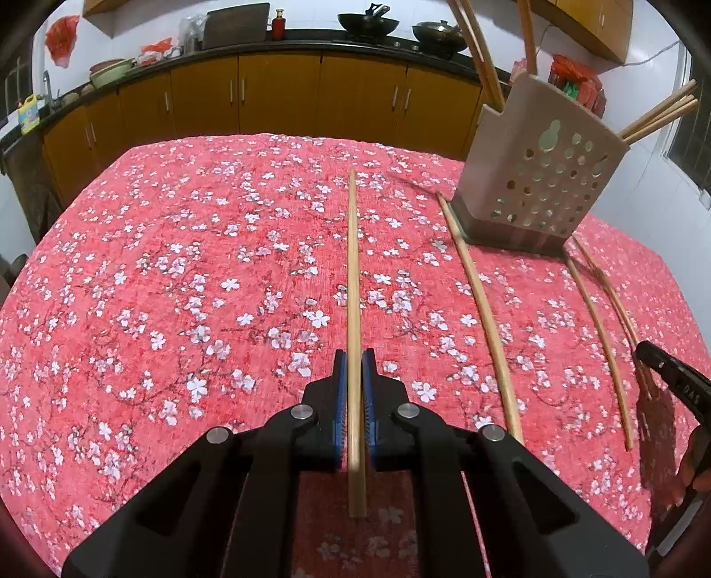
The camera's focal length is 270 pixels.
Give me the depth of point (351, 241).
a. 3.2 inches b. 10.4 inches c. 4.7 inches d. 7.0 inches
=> d
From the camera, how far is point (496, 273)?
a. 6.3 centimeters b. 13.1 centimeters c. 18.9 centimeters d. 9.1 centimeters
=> c
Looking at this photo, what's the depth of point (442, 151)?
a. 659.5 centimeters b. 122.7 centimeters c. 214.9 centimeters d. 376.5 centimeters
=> b
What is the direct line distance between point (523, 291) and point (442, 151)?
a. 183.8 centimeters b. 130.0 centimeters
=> b
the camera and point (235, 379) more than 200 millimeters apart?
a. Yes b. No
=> b
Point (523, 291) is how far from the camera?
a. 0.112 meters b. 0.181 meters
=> b
